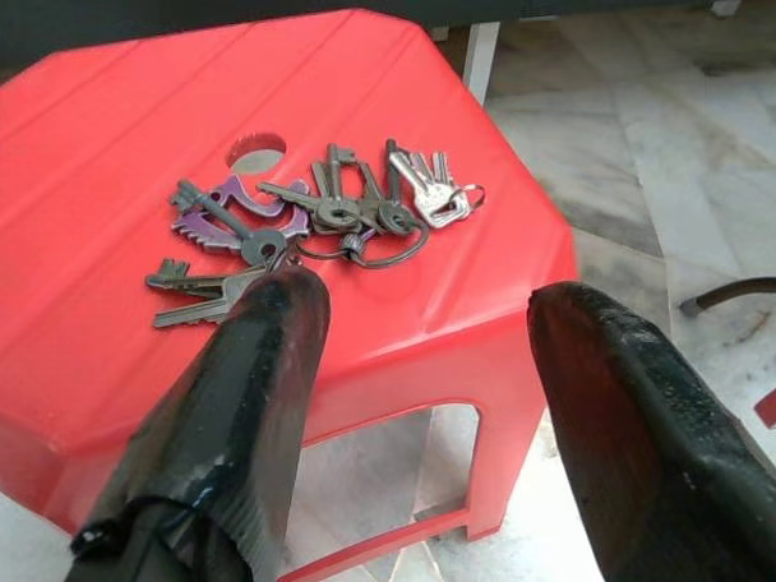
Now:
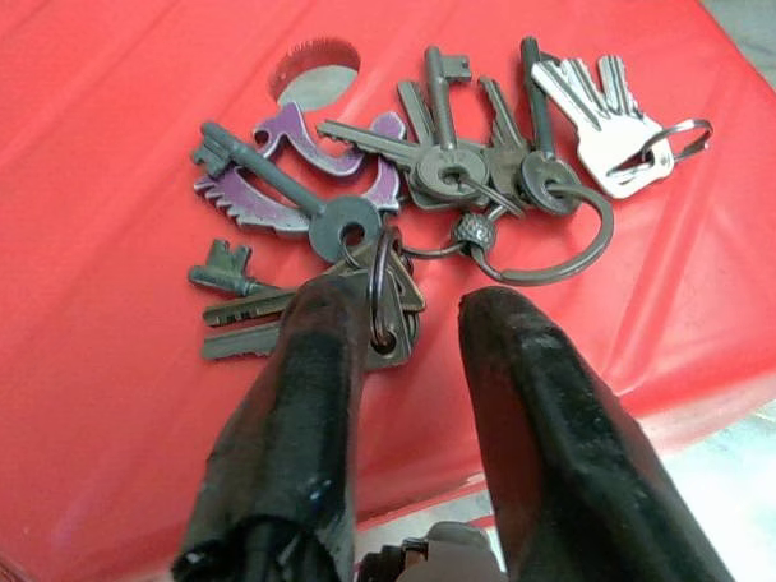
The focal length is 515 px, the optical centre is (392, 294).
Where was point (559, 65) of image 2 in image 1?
[407, 155]
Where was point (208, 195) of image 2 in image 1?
[181, 221]
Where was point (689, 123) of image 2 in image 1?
[473, 186]
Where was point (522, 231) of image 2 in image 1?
[379, 243]
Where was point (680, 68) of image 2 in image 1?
[478, 161]
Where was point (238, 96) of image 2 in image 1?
[202, 164]
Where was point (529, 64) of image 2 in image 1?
[388, 153]
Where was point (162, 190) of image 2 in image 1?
[148, 219]
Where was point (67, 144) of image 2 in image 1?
[79, 189]
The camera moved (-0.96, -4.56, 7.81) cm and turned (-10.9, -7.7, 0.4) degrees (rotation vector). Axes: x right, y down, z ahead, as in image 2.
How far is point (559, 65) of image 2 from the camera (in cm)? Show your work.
Match in image 1: (407, 155)
Lens distortion: small
Without the rotation = (407, 155) rotated by (10.9, 7.7, -0.4) degrees = (480, 39)
Shift in x = 480 - 559 = -79 px
Pixels from centre = 480 - 392 = 88 px
Depth = (focal length * move right - pixels from centre * move ahead) / shift = (515 * (-0.96) - 88 * 7.81) / (-79) = (-494.4 - 687.28) / (-79) = -1181.68 / (-79) = 15.0 cm
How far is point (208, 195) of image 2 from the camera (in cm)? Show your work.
Match in image 1: (181, 221)
Lens distortion: small
Without the rotation = (181, 221) rotated by (10.9, 7.7, -0.4) degrees = (250, 124)
Shift in y = 124 - 195 = -71 px
Pixels from centre = 124 - 294 = -170 px
Depth = (focal length * move down - pixels from centre * move ahead) / shift = (515 * (-4.56) - (-170) * 7.81) / (-71) = (-2348.4 - (-1327.7)) / (-71) = -1020.7 / (-71) = 14.4 cm
